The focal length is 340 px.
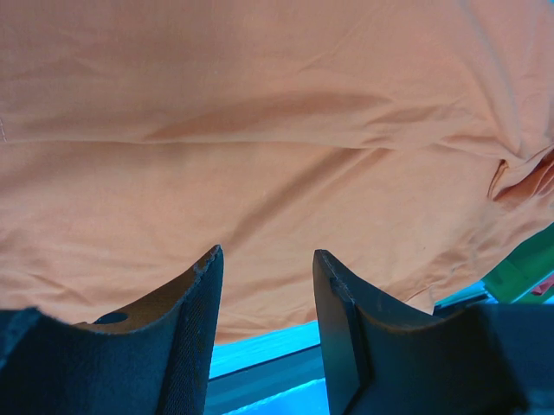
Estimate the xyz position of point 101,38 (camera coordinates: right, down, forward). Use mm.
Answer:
(-64, -62, 122)

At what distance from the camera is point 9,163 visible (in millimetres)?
137

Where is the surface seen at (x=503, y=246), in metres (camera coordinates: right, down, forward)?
(0.294, 0.049, 0.439)

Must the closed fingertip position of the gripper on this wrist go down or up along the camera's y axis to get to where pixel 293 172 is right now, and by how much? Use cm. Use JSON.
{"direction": "up", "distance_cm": 4.1}

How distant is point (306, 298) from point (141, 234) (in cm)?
19.3

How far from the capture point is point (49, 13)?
11.2cm

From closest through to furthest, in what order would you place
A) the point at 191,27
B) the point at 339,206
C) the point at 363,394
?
the point at 363,394, the point at 191,27, the point at 339,206

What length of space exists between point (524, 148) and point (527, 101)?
0.067 m

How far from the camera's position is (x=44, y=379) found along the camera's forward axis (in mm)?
36

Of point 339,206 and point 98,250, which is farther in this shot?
point 339,206

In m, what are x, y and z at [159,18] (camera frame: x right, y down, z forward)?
(-0.044, -0.071, 0.126)

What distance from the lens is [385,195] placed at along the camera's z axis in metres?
0.273

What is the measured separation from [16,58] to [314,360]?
45.2 centimetres

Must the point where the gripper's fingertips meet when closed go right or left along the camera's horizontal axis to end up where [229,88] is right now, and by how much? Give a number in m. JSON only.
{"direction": "left", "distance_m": 0.019}

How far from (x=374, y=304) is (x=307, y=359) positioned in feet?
1.331

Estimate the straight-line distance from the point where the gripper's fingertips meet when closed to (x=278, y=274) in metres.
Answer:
0.137

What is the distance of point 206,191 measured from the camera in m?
0.191

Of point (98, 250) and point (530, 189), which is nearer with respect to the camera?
point (98, 250)

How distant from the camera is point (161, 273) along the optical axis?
22.0 centimetres

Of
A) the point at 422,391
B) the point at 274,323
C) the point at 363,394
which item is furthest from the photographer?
the point at 274,323

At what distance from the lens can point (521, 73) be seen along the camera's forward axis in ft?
0.800

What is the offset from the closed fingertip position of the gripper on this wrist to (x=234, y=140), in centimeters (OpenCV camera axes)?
(-1.9, -5.4, 2.7)

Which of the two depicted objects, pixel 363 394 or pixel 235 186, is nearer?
pixel 363 394

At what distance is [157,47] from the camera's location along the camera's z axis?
0.132m

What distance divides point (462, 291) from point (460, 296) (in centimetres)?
2.5

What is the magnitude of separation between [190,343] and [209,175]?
115 mm

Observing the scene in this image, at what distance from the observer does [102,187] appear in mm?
162
